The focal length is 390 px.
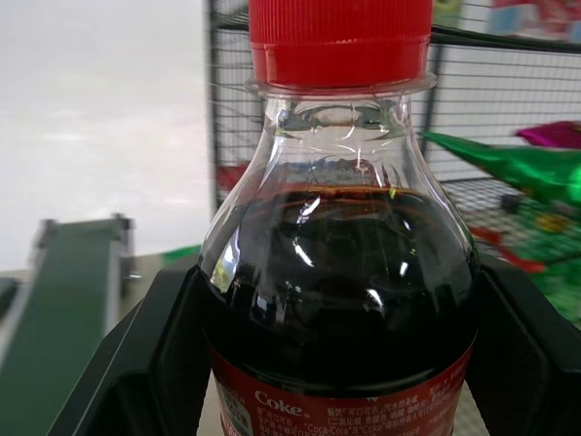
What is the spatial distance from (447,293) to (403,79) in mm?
38

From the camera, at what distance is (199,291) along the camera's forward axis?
0.256 feet

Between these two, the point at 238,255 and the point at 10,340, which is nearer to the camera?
the point at 238,255

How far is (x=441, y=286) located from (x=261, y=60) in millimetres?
50

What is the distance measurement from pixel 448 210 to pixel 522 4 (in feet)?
1.120

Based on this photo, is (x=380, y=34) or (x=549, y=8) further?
(x=549, y=8)

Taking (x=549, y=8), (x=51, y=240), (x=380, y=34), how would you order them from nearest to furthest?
(x=380, y=34) < (x=549, y=8) < (x=51, y=240)

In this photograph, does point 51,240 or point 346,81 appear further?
point 51,240

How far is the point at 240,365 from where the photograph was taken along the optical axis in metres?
0.069

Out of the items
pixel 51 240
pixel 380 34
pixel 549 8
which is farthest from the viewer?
pixel 51 240

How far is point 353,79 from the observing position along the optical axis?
0.060 metres

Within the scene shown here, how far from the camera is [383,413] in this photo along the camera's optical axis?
6.4 cm

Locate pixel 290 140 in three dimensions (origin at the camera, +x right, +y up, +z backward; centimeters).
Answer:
(0.0, 1.4, -7.2)

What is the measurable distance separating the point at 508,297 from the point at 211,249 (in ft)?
0.187

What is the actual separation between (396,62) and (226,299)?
0.162ft

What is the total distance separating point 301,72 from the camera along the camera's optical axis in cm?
6.2

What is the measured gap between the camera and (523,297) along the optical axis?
0.069 metres

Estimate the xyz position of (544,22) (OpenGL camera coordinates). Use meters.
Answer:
(0.219, 0.168, -0.327)

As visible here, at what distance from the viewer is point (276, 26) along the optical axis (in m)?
0.061

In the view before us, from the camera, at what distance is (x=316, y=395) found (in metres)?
0.063

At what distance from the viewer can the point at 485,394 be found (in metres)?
0.075

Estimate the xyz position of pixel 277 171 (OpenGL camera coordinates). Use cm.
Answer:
(-0.3, 0.9, -7.5)

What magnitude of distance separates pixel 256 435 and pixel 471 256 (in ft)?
0.176
